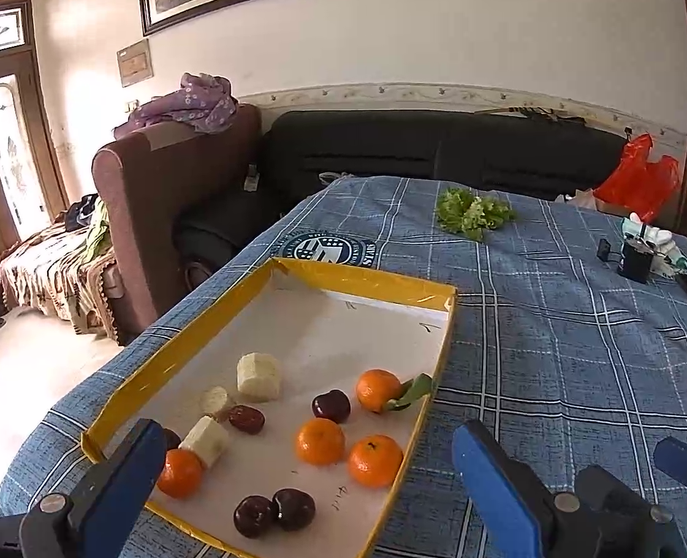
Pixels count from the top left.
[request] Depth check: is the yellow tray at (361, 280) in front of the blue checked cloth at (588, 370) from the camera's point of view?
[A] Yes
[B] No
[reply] [B]
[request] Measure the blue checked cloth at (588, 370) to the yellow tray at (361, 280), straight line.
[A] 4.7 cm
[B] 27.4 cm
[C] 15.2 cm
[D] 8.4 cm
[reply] [B]
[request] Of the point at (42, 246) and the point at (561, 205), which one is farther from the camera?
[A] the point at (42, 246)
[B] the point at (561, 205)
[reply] [A]
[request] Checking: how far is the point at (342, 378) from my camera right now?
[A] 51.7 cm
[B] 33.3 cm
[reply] [B]
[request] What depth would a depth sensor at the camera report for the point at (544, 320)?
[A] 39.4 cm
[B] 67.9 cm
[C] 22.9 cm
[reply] [A]
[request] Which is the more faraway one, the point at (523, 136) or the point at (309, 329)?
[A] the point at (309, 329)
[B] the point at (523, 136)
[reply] [B]
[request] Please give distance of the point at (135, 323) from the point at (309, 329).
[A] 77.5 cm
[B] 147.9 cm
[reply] [B]
